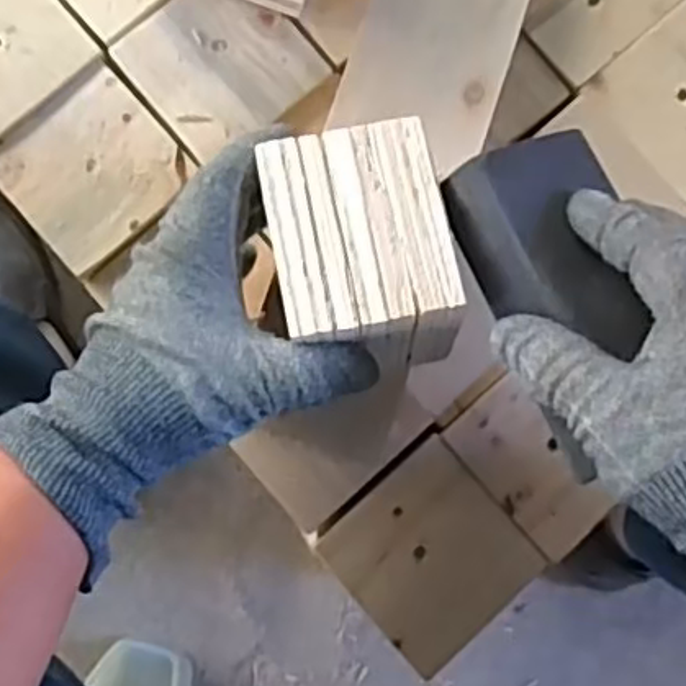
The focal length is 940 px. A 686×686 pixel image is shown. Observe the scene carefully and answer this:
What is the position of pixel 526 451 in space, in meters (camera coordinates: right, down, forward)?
(0.098, 0.057, 0.505)

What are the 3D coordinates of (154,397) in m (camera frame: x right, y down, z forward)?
(-0.074, 0.021, 0.367)

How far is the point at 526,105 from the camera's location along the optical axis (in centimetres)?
52.3

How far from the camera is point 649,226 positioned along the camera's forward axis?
37.4 cm

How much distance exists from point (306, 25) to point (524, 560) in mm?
317

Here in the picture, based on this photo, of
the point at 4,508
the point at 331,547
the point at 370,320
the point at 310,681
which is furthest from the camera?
the point at 310,681

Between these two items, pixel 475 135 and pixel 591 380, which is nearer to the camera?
pixel 591 380

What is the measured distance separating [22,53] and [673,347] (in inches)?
14.90

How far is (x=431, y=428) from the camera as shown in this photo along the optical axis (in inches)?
20.09

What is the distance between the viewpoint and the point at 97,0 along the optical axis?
51.5cm

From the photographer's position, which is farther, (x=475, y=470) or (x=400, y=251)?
(x=475, y=470)

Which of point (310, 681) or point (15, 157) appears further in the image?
point (310, 681)

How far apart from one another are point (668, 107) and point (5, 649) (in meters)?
0.432

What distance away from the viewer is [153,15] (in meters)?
0.514

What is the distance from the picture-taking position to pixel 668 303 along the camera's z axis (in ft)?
1.166

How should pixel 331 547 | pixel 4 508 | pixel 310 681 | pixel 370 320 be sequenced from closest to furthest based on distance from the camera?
pixel 4 508 < pixel 370 320 < pixel 331 547 < pixel 310 681

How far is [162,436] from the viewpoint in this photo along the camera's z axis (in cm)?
37.2

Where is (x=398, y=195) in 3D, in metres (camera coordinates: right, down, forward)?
(0.024, -0.064, 0.400)

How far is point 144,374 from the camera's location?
37.0 cm

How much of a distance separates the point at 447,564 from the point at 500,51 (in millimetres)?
277

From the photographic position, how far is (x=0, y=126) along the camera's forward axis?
0.508 meters

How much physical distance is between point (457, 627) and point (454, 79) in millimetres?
292

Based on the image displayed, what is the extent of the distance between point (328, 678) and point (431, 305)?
49.8 cm
